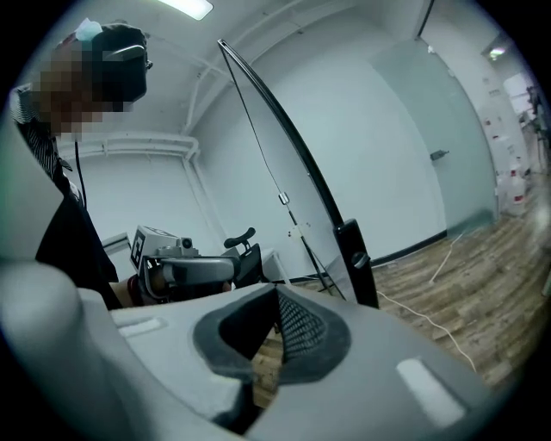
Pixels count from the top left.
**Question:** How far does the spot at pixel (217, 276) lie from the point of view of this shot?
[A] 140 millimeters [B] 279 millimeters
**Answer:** A

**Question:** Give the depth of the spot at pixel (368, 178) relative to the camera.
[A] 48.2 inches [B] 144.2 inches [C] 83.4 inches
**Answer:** A

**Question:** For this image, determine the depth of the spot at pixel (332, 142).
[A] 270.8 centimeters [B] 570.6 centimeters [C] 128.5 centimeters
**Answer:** C

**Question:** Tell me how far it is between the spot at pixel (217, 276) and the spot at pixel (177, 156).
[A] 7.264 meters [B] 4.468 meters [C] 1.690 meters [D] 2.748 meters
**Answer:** D

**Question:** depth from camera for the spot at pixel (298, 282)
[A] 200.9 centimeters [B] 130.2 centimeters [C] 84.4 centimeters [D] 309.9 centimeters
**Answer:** A

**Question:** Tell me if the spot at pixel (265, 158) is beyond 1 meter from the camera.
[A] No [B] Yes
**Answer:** B

